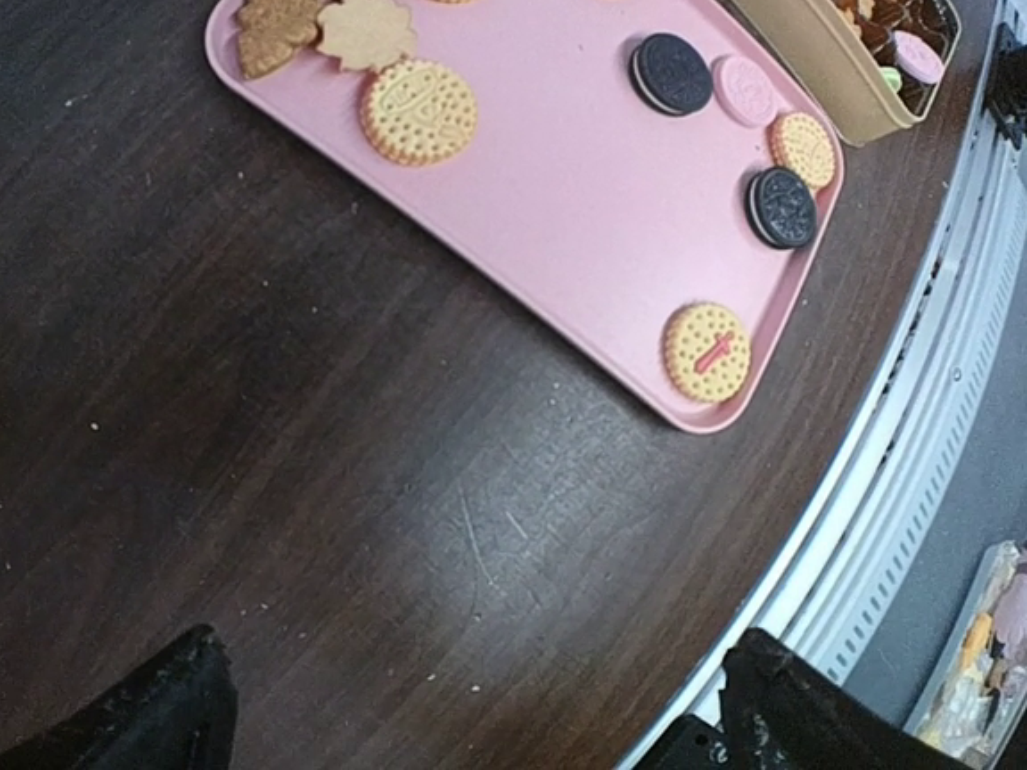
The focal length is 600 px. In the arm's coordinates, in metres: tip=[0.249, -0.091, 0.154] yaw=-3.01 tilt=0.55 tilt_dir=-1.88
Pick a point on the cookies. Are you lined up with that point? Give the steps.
Cookies: pixel (418, 111)
Where the gripper would land: (385, 514)
Error right in the picture ≈ 0.009 m
Error up in the picture ≈ 0.165 m
Picture right, in the arm's axes = (cos(yaw), sin(yaw)) = (cos(-3.01), sin(-3.01)) = (-0.991, -0.131)
Picture up, in the arm's axes = (-sin(yaw), cos(yaw)) = (0.131, -0.991)
Move = error right × picture right + error up × picture up = 0.009 × (-0.991, -0.131) + 0.165 × (0.131, -0.991) = (0.013, -0.165) m
Goal = tip + move = (0.249, -0.091) + (0.013, -0.165) = (0.262, -0.256) m
Length of the move = √(0.013² + (-0.165)²) = 0.166 m
Lined up (within 0.02 m)? 0.166 ≥ 0.02, so no
